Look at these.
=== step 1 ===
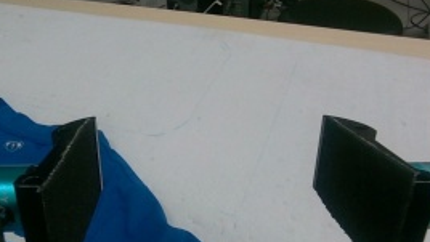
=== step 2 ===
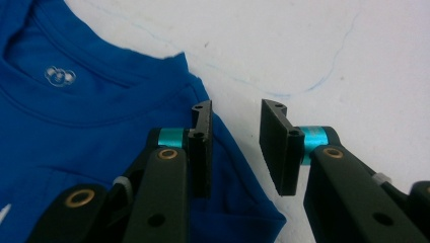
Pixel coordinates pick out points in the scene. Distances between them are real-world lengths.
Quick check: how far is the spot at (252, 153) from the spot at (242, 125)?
around 1.6 centimetres
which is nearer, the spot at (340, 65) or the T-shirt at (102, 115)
the T-shirt at (102, 115)
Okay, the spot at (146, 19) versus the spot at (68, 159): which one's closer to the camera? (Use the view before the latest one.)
the spot at (68, 159)
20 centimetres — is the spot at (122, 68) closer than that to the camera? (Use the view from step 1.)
no
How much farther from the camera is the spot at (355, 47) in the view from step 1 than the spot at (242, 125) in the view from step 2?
28.6 centimetres
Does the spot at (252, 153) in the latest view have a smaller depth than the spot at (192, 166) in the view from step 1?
yes
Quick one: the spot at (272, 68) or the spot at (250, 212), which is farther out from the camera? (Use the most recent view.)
the spot at (272, 68)
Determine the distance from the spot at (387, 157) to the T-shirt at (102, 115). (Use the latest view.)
around 14.6 centimetres
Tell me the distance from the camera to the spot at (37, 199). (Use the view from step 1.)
around 6.6 centimetres
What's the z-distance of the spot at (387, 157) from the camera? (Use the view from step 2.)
around 11.2 centimetres
